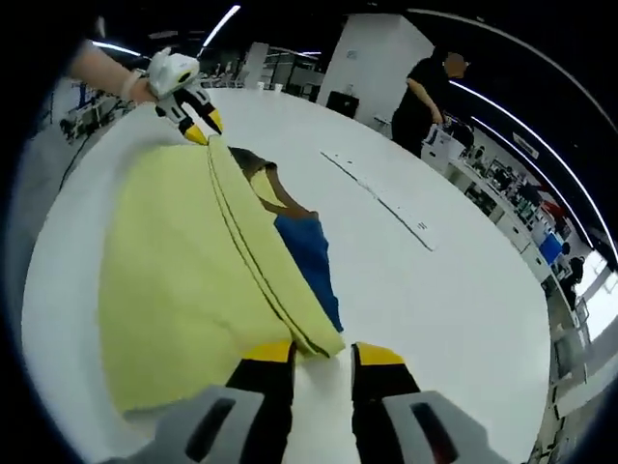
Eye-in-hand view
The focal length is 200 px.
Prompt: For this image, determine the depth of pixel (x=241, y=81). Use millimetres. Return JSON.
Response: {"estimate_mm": 3559}

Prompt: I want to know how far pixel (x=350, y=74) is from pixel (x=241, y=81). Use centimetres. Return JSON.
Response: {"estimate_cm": 332.6}

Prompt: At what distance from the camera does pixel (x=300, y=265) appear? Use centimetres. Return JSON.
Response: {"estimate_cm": 17.1}

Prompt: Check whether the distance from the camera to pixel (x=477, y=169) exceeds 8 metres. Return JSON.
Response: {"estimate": false}

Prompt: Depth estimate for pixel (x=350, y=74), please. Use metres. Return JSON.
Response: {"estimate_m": 2.026}

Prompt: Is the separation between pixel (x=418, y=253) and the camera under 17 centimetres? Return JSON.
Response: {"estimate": false}

